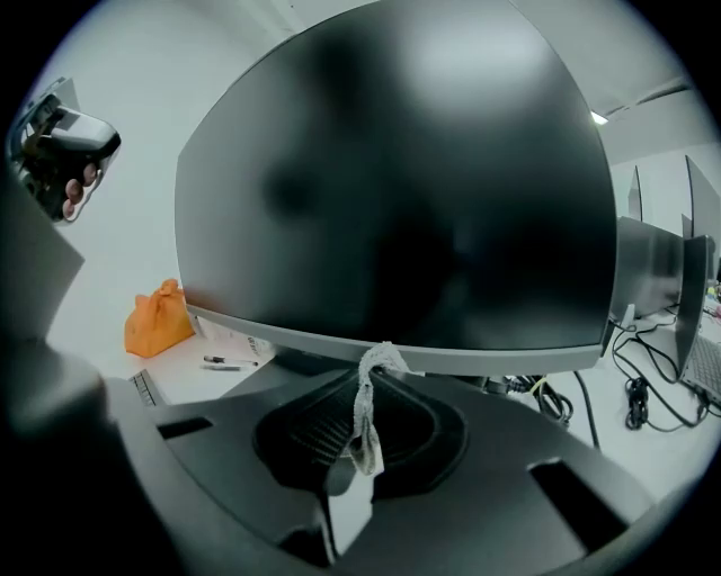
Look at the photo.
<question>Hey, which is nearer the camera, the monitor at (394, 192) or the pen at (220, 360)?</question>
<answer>The monitor</answer>
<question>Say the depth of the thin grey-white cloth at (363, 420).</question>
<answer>3.6 in</answer>
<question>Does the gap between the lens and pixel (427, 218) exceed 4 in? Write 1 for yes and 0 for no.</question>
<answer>0</answer>
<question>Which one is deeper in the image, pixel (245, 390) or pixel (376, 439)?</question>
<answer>Pixel (245, 390)</answer>
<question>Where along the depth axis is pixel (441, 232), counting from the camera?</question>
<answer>3.2 in</answer>
